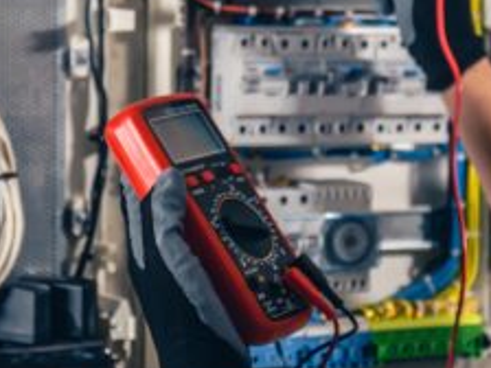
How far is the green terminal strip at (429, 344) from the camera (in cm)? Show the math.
Edges: (370, 346), (490, 339)
Real span ≈ 21.5 cm
Span in the image = √((490 − 370)² + (346 − 339)²) = 120 px
Focal length ≈ 1630 px
Distance from the camera = focal length × real span ÷ span in the image = 1630 × 21.5 ÷ 120 = 292.0 cm
